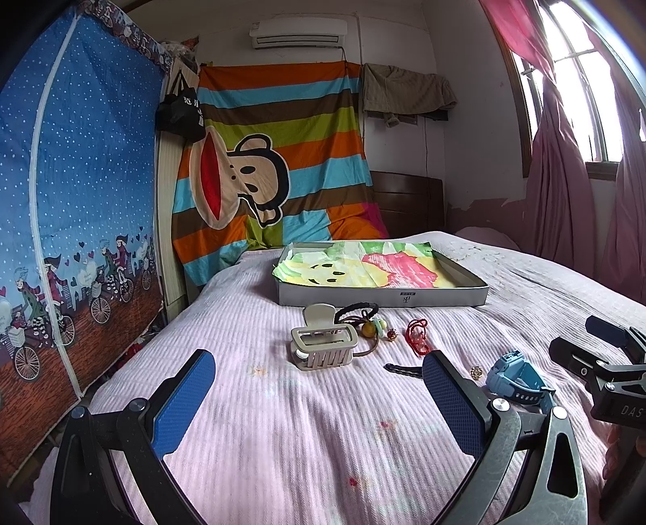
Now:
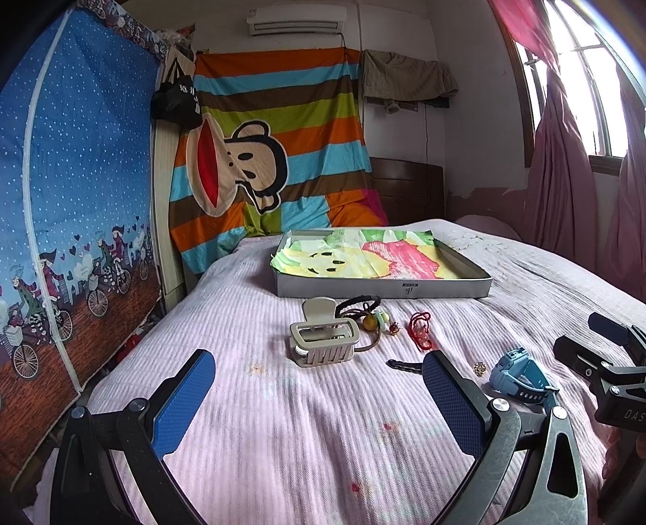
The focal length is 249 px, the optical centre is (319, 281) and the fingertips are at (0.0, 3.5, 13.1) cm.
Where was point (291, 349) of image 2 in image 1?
[292, 353]
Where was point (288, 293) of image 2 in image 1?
[289, 302]
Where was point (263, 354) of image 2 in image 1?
[264, 357]
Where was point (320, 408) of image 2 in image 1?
[320, 407]
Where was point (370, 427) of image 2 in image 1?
[367, 424]
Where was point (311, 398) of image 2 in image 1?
[311, 398]
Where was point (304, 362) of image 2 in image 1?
[304, 365]
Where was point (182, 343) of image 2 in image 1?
[187, 345]
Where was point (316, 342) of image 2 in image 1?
[316, 345]
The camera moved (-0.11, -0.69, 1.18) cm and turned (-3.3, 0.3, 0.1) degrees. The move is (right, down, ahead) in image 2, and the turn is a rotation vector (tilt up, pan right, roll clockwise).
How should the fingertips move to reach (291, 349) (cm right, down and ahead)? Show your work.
Same point in image 1: (292, 353)
Lens distortion: small
With the camera's turn undone = (292, 353) rotated by (3.3, -0.3, -0.1) degrees = (291, 338)
Shift in y = 338 - 349 = -11 px
Pixels from centre = 338 - 281 = 57 px
Depth = (focal length · move down - pixels from centre · move ahead) / shift = (249 · (-0.69) - 57 · 1.18) / (-11) = (-171.81 - 67.26) / (-11) = -239.07 / (-11) = 21.7 cm
Right of the camera ≈ -2.5 cm
Down from the camera ≈ 6.1 cm
Offset = (right, down, depth) - fingertips = (-2.5, 6.1, 21.7) - (0.0, 3.5, 13.1) = (-2.5, 2.6, 8.6) cm
If I closed now, would that point be between the fingertips? no
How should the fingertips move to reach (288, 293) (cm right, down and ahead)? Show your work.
Same point in image 1: (289, 302)
Lens distortion: small
With the camera's turn undone = (289, 302) rotated by (3.3, -0.3, -0.1) degrees = (288, 288)
Shift in y = 288 - 293 = -5 px, too small to triangulate
Depth ≈ 32.4 cm
Right of the camera = (x - centre x) · depth / focal length = (288 - 319) · 32.4 / 249 = -4.0 cm
Down from the camera = (y - centre y) · depth / focal length = (293 - 281) · 32.4 / 249 = 1.6 cm
Offset = (right, down, depth) - fingertips = (-4.0, 1.6, 32.4) - (0.0, 3.5, 13.1) = (-4.0, -1.9, 19.3) cm
If I closed now, would that point be between the fingertips? no
